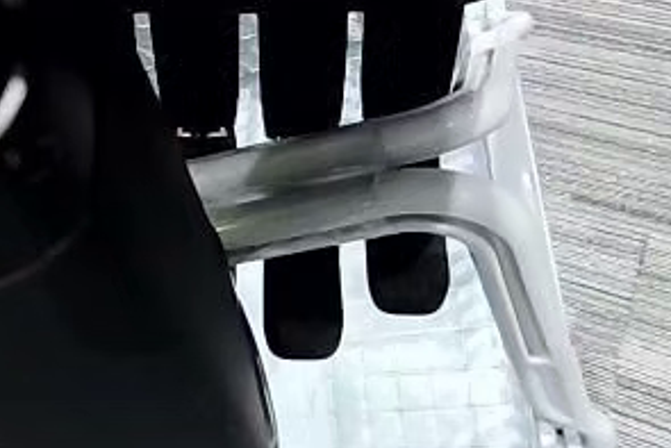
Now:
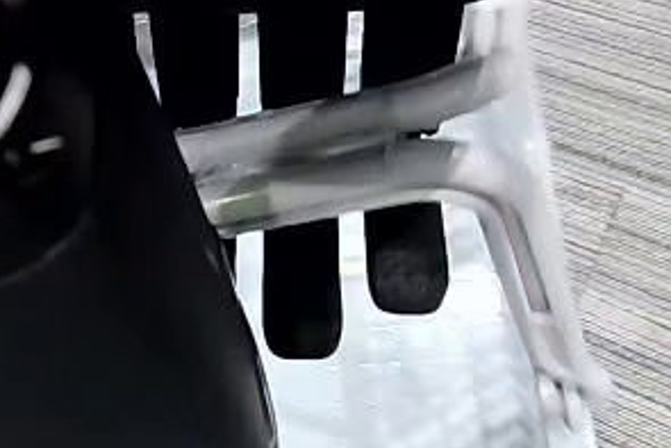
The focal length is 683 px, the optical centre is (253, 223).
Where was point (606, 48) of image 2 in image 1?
[607, 101]
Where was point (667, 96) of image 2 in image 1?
out of view
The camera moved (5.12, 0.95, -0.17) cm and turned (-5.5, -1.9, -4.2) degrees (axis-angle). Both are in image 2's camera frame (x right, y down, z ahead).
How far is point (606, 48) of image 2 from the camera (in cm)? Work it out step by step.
Match in image 1: (607, 101)
Lens distortion: small
With the camera's turn undone = (607, 101) rotated by (5.5, 1.9, 4.2) degrees = (655, 58)
Shift in x = 655 − 606 = 49 px
Pixels from centre = 655 − 253 = 402 px
Depth = (focal length × move right − pixels from centre × move ahead) ÷ shift = (683 × 5.12 − 402 × (-0.17)) ÷ 49 = (3496.96 − (-68.34)) ÷ 49 = 3565.3 ÷ 49 = 72.8 cm
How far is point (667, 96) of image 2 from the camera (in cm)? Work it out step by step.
Match in image 1: out of view, so can't triangulate
Estimated depth ≈ 69.2 cm
